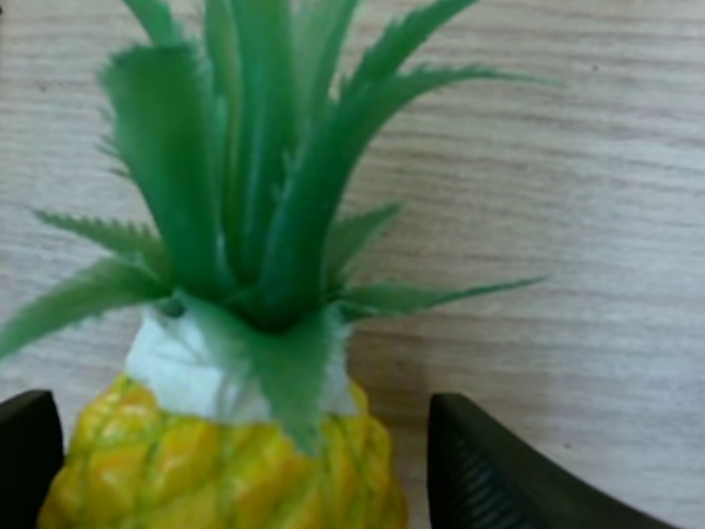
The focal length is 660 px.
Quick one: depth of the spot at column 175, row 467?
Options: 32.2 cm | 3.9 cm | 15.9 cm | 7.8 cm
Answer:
7.8 cm
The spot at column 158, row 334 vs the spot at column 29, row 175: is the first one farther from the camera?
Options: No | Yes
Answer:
No
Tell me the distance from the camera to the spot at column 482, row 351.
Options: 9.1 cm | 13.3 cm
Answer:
13.3 cm
